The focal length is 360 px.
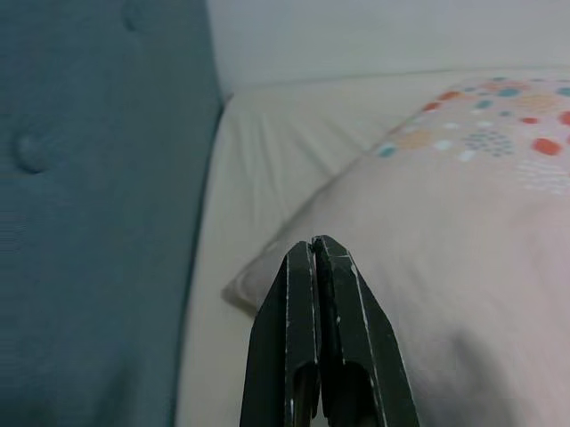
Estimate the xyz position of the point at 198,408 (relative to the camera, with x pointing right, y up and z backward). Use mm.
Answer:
(-103, -226, -411)

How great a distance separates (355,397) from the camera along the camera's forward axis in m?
0.065

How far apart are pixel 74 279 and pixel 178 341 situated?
0.816 feet

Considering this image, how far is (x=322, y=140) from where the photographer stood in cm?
73.7

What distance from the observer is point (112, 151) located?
11.72 inches

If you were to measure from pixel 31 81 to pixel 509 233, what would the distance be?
414 mm

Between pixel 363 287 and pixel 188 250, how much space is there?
46.5cm

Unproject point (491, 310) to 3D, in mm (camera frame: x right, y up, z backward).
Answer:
(179, -87, -314)

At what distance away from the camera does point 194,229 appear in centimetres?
55.4

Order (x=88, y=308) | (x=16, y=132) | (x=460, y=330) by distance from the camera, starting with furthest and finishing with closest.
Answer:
(x=460, y=330) → (x=88, y=308) → (x=16, y=132)

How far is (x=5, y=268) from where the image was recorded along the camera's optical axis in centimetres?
18.7

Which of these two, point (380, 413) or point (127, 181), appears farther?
point (127, 181)

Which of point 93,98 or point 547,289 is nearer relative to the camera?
point 93,98

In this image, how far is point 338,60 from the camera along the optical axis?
2.810 feet

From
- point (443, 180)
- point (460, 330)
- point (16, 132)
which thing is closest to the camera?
point (16, 132)

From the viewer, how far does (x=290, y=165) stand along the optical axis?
2.280ft

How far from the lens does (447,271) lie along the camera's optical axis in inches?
13.53

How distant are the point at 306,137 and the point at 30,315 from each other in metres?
0.617

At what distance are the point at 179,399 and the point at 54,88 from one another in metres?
0.359

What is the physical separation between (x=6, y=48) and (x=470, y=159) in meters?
0.451

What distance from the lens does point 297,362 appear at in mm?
65

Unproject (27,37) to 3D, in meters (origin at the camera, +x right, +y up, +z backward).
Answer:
(-0.150, 0.101, -0.206)
